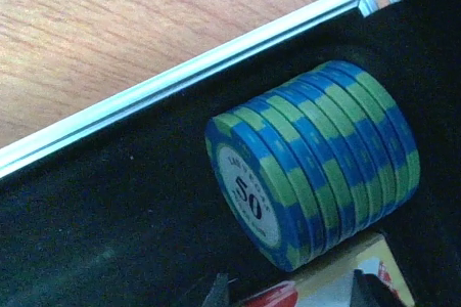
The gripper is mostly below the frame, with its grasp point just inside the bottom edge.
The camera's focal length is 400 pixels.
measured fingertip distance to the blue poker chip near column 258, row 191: 0.028m
